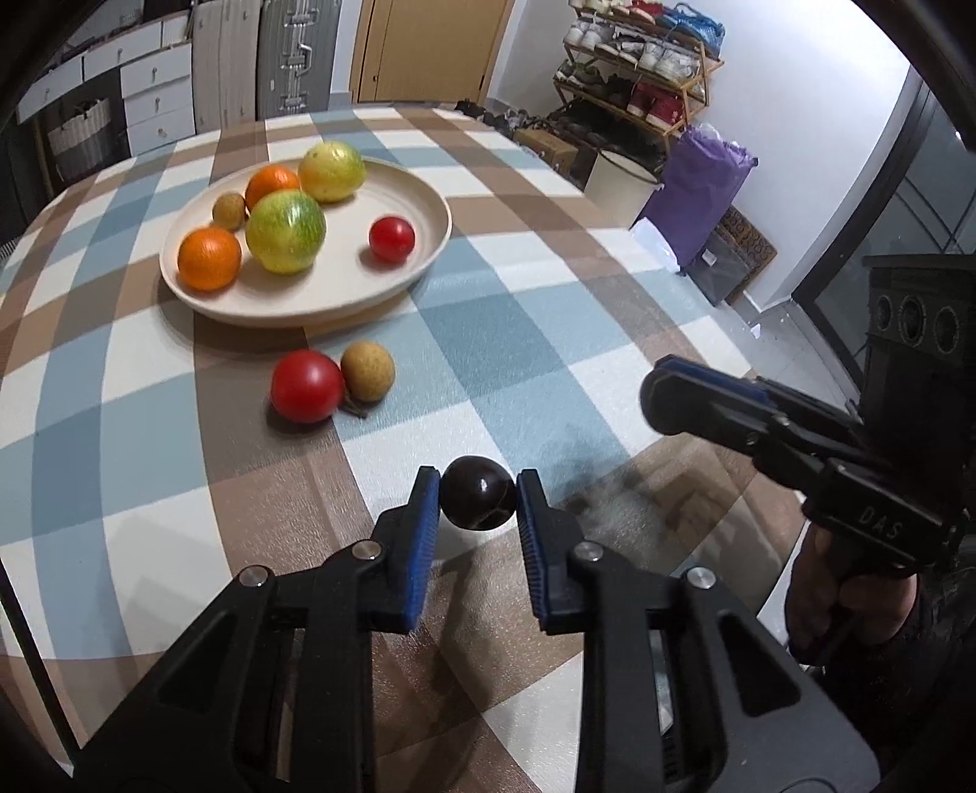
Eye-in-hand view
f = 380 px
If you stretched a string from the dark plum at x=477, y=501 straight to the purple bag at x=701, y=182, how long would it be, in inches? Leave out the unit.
54.0
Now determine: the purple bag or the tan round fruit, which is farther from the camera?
purple bag
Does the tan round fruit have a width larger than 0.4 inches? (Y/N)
Y
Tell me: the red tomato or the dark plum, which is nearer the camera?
dark plum
